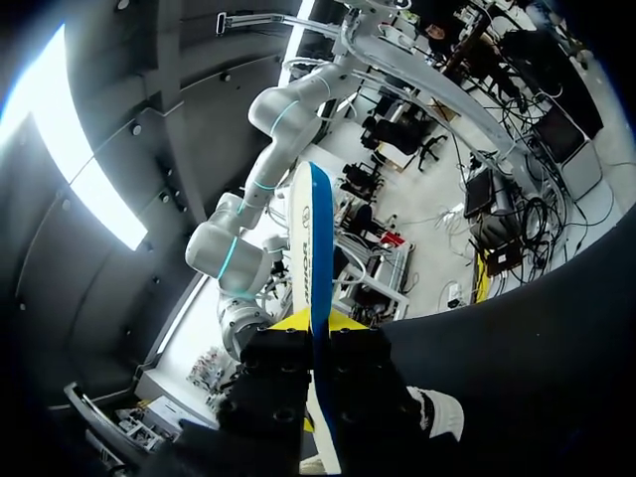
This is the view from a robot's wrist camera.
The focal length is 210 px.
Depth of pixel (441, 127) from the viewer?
2.68 m

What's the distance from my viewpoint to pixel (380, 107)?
3.68 m

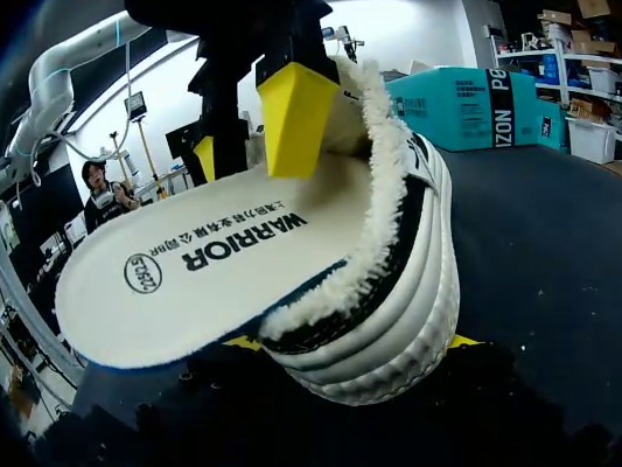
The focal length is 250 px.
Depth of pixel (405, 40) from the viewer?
2.36 m

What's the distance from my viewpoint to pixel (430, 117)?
0.38 m

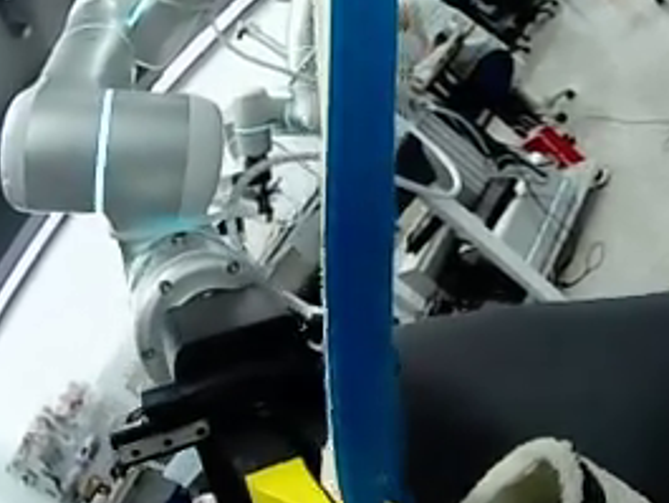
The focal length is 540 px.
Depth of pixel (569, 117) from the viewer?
2.62 m

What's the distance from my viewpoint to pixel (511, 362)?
0.30 m

